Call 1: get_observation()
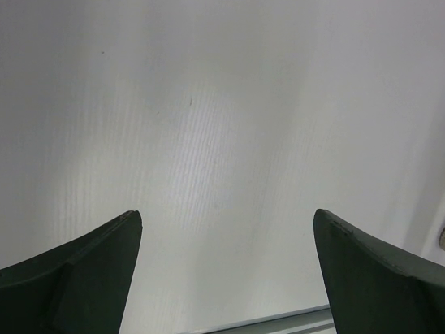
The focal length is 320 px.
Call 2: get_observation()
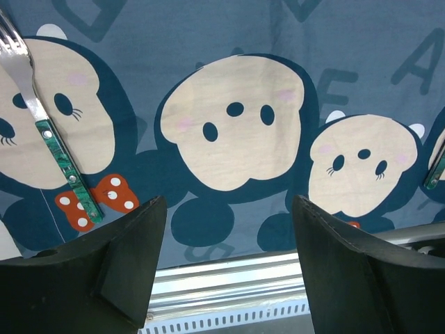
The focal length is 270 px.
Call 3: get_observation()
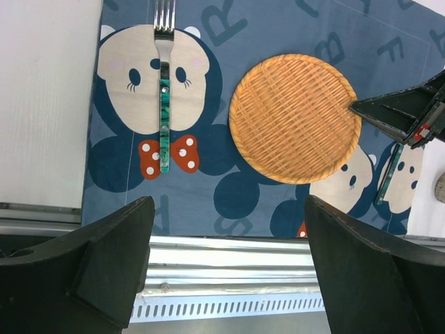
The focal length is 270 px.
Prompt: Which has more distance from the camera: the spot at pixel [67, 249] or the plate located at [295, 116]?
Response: The plate located at [295, 116], I'd say.

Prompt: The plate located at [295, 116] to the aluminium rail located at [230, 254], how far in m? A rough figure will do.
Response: Approximately 0.23m.

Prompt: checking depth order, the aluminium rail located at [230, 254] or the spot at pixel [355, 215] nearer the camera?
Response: Looks like the aluminium rail located at [230, 254].

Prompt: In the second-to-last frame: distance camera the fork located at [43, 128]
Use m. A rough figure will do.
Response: About 0.23m.

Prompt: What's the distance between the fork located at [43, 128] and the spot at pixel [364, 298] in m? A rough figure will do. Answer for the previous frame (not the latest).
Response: Roughly 0.26m in a straight line.

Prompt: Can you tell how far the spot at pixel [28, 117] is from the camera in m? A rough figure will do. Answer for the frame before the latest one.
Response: The depth is 0.23m.

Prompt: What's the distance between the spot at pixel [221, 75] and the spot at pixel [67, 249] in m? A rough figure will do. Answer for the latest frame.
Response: Somewhere around 0.32m.

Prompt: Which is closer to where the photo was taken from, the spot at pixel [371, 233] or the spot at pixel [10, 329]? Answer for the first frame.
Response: That would be the spot at pixel [10, 329].

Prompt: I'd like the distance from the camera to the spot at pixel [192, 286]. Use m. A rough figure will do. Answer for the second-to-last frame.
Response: Depth: 0.36m.

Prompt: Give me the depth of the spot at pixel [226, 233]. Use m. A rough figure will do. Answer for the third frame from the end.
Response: Roughly 0.36m.

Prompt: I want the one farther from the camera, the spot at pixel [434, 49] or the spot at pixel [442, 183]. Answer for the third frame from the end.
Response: The spot at pixel [442, 183] lies farther out.

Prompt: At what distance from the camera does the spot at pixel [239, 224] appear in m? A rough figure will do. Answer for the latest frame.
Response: 0.41m or so.

